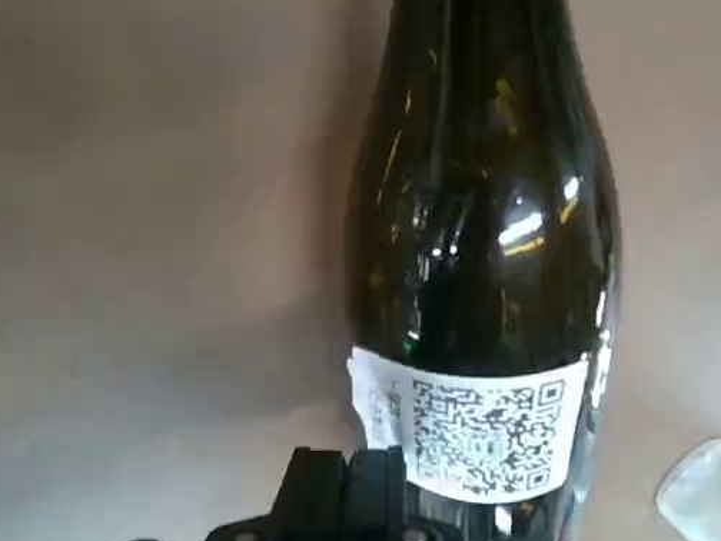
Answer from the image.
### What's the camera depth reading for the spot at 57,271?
15.7 cm

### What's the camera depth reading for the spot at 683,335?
34.0 cm

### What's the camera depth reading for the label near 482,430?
14.8 cm

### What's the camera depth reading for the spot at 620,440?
37.0 cm

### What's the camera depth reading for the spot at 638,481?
42.2 cm

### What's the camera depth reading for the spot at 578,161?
13.7 cm

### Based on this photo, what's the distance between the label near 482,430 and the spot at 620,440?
27.6 cm

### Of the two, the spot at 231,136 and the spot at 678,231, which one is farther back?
The spot at 678,231

